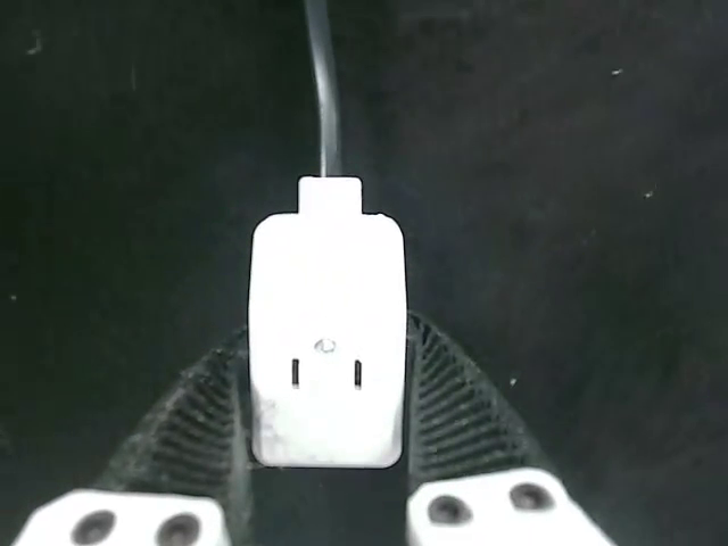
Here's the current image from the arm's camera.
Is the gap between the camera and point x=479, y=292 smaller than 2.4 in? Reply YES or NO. NO
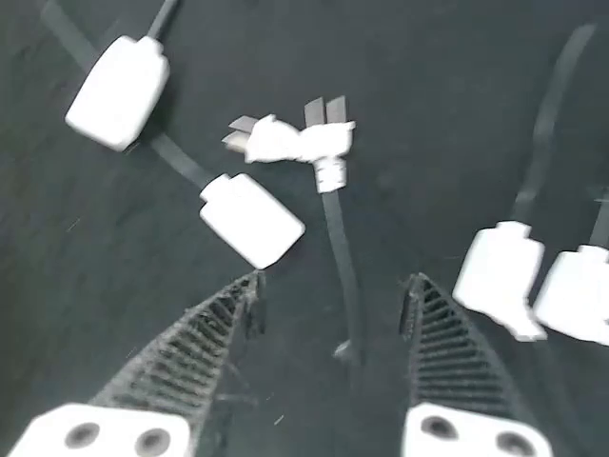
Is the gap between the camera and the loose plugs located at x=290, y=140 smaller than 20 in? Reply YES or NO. YES
